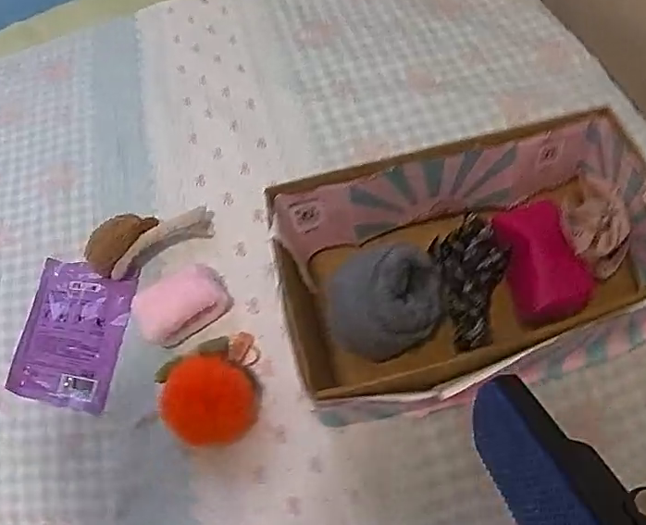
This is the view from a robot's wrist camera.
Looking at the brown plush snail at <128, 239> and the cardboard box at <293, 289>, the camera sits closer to the cardboard box.
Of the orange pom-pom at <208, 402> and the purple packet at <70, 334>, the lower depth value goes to the orange pom-pom.
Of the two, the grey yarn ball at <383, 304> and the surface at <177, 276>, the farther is the surface at <177, 276>.
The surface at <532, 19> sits 65 cm from the camera.
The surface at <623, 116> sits 56 cm from the camera.
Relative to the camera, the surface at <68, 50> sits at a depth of 71 cm.
